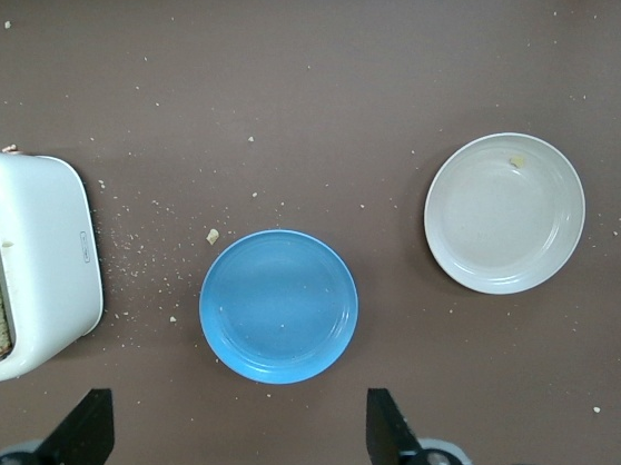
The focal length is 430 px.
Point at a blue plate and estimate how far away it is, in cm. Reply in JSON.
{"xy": [278, 296], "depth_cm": 55.5}
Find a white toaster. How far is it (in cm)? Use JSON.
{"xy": [23, 199], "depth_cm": 40.5}
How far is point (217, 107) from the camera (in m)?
0.54
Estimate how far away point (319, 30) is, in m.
0.53
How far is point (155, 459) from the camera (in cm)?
58.7
